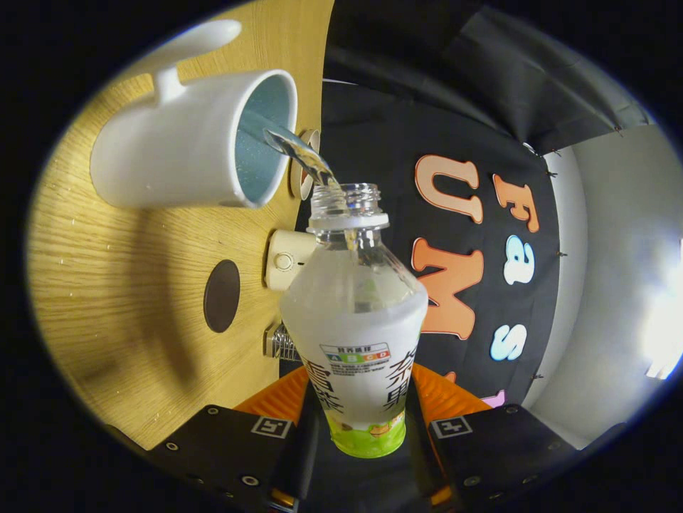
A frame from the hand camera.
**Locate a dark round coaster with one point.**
221,295

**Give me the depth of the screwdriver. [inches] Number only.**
Not in this picture

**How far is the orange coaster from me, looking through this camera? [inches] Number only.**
No orange coaster visible

